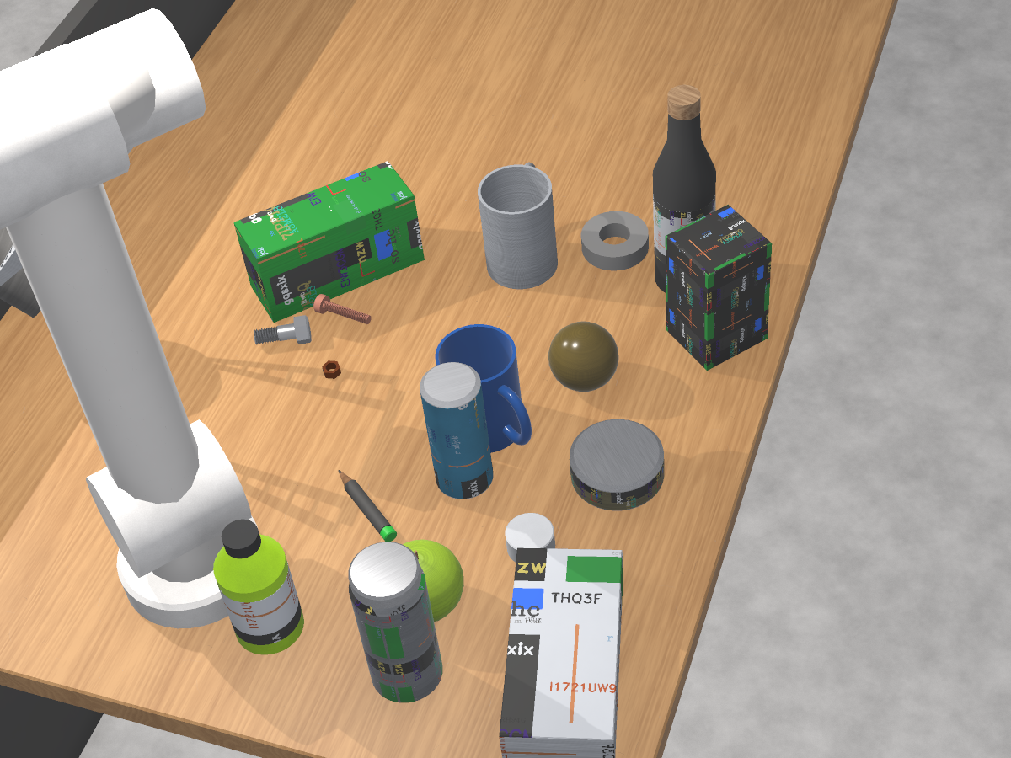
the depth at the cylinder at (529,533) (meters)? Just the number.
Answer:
1.47
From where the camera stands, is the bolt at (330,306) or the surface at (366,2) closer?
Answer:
bolt at (330,306)
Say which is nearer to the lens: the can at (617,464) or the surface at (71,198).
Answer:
surface at (71,198)
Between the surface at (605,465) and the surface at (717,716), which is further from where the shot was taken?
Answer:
surface at (717,716)
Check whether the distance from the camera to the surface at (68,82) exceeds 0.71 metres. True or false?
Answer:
true
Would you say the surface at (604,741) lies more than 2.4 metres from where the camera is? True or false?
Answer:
false
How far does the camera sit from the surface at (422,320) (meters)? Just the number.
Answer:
1.68
